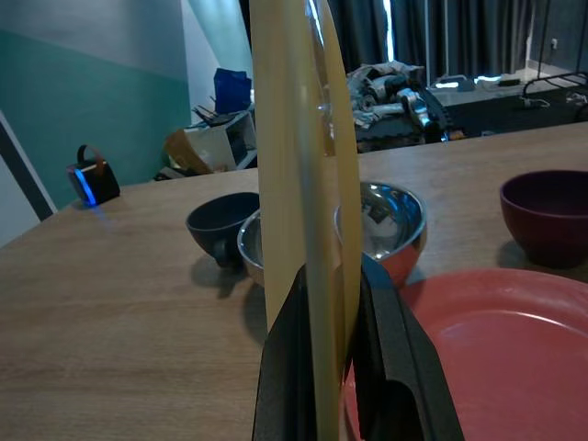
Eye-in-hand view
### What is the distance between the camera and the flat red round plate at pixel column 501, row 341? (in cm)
25.5 cm

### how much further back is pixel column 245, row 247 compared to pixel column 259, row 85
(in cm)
18.6 cm

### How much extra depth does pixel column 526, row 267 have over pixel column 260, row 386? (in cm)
25.5 cm

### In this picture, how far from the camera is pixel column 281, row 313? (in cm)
7.7 cm

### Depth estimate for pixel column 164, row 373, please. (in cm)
30.4 cm

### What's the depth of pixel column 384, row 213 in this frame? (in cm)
33.8 cm

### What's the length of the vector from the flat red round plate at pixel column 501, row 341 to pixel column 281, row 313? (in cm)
23.9 cm

